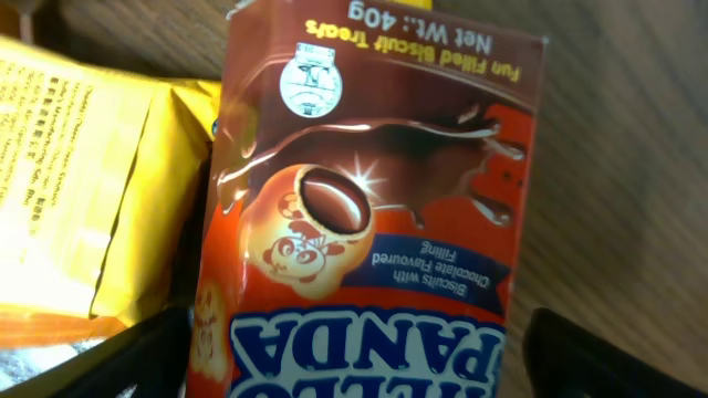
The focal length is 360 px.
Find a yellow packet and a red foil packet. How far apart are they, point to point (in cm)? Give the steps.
Yellow packet: pixel (104, 136), depth ≈ 7.8 cm
Red foil packet: pixel (374, 144), depth ≈ 6.8 cm
Offset in the image plane ≈ 5.9 cm
Depth offset = 7.8 - 6.8 = 1.0 cm
Straight-line distance = √(offset in the image plane² + depth offset²) = √(5.9² + 1.0²) = 6.0 cm
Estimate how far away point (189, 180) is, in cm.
8.7
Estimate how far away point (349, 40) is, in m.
0.067
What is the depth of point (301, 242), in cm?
6.7
